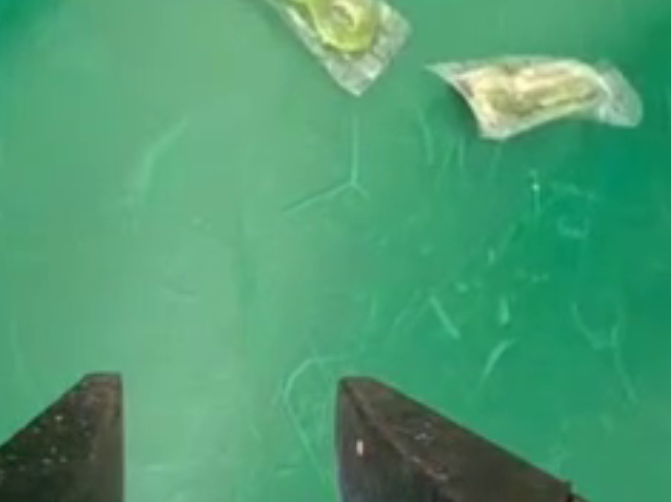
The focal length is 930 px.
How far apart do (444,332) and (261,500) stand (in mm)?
89

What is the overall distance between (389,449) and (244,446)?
0.215 metres

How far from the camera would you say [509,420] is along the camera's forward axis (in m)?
0.338

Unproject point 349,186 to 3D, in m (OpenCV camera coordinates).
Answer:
(0.004, -0.023, 0.335)

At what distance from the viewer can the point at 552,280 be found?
360mm

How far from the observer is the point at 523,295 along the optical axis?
353 millimetres

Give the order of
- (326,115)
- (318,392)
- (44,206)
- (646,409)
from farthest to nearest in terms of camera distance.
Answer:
(646,409)
(326,115)
(318,392)
(44,206)

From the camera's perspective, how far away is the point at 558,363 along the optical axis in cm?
35.2

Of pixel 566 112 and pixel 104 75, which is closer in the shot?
pixel 104 75

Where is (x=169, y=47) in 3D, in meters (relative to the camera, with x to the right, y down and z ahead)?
(-0.058, -0.072, 0.321)

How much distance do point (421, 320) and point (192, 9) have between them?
0.136m

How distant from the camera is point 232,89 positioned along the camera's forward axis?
1.070 feet

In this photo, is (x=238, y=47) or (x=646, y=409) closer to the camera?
(x=238, y=47)

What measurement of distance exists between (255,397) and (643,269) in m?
0.164

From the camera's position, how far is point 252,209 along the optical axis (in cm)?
31.8

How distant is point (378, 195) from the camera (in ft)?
1.112

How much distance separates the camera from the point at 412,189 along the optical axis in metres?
0.345

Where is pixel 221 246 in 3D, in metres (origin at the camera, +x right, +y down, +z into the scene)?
(-0.039, -0.001, 0.311)

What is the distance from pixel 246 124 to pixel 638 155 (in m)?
0.160

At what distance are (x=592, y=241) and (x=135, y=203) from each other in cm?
17.4

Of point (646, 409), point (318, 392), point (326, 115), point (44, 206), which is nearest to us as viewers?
point (44, 206)

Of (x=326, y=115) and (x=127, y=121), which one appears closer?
(x=127, y=121)

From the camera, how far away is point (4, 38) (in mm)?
297
